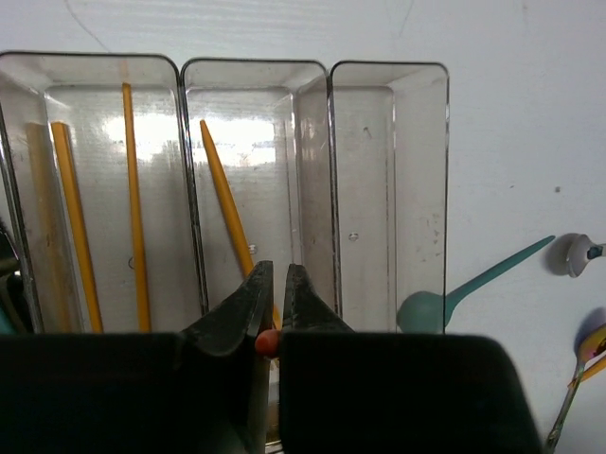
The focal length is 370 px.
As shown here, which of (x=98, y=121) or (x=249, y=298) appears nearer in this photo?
(x=249, y=298)

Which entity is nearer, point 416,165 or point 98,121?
point 98,121

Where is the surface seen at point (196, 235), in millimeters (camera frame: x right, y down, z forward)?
(-64, 3, 241)

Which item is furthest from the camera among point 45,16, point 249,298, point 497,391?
point 45,16

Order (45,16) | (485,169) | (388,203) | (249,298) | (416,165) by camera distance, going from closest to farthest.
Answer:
1. (249,298)
2. (45,16)
3. (416,165)
4. (388,203)
5. (485,169)

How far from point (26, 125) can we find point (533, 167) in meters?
0.383

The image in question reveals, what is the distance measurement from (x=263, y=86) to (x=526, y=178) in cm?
24.8

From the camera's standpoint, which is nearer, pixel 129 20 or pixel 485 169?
pixel 129 20

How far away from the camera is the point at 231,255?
26.1 centimetres

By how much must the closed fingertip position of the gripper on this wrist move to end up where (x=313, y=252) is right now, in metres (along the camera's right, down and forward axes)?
(0.018, -0.002, 0.107)

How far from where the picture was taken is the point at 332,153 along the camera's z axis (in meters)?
0.209

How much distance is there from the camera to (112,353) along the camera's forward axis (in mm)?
33

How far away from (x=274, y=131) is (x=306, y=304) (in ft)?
0.596

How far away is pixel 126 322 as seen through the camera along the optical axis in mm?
248

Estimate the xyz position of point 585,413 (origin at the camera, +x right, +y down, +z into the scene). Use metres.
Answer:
(0.323, 0.204, 0.410)

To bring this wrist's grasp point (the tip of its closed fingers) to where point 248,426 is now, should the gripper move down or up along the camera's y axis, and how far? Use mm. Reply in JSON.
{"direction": "down", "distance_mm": 21}

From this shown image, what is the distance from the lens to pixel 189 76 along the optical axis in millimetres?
207

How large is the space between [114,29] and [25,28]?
46 mm

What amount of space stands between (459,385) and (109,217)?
0.800ft

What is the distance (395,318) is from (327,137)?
0.176 m

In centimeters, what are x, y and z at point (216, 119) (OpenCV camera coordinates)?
(-5.2, -7.3, 24.4)

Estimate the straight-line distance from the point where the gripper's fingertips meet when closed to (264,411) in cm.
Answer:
7.6

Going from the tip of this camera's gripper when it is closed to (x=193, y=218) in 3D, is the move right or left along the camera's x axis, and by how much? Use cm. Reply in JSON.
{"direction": "left", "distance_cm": 6.2}

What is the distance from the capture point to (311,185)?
252mm

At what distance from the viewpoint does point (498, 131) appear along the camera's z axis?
313 mm

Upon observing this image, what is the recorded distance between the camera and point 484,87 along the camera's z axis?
0.301m

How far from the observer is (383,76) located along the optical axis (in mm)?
249
